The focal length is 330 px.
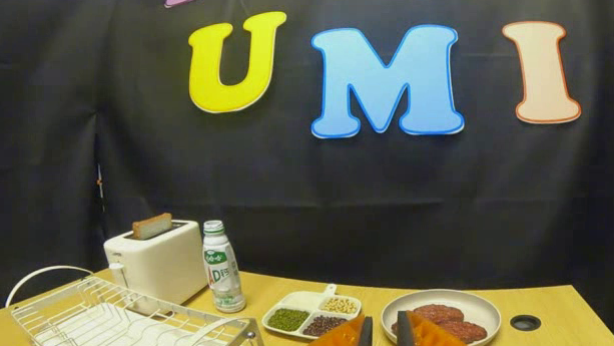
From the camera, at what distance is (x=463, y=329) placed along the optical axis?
1.365 ft

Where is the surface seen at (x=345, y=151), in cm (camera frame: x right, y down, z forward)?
(8.8, -5.7, 77.0)

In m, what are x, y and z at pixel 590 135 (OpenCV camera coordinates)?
(0.651, -0.113, 0.555)

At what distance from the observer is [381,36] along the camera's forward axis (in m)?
0.733

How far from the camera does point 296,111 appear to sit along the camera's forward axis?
80.7 cm

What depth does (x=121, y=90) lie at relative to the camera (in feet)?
3.298

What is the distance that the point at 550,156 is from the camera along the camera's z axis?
60.1 centimetres

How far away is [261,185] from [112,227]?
26.19 inches

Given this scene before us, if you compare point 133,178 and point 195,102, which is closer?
point 195,102

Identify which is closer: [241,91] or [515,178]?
[515,178]

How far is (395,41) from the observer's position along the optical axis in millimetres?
722

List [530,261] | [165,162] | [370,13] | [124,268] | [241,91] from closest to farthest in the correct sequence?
[124,268] < [530,261] < [370,13] < [241,91] < [165,162]

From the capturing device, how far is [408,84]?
28.20 inches

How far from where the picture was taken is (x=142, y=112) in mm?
970

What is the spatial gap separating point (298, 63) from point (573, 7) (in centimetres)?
76.3

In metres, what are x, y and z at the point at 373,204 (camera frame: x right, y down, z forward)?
(0.153, 0.083, 0.753)

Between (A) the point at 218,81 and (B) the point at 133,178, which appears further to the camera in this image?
(B) the point at 133,178

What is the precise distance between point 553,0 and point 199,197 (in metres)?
1.154

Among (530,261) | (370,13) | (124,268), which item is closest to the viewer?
(124,268)

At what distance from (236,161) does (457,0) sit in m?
0.746

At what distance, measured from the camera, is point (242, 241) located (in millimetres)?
869

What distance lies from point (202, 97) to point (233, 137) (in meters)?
0.179

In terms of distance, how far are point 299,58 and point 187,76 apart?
1.187 feet
